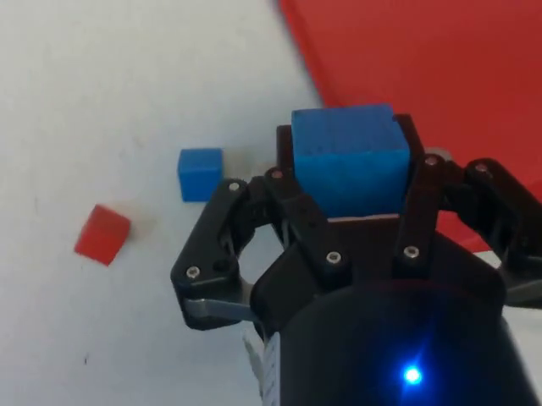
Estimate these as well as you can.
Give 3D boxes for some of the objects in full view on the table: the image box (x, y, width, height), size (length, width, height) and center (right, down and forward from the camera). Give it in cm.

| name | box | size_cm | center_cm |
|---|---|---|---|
| red cube | [75, 205, 55, 61] | [3.1, 2.9, 2.9] | [-12.8, 2.3, 39.9] |

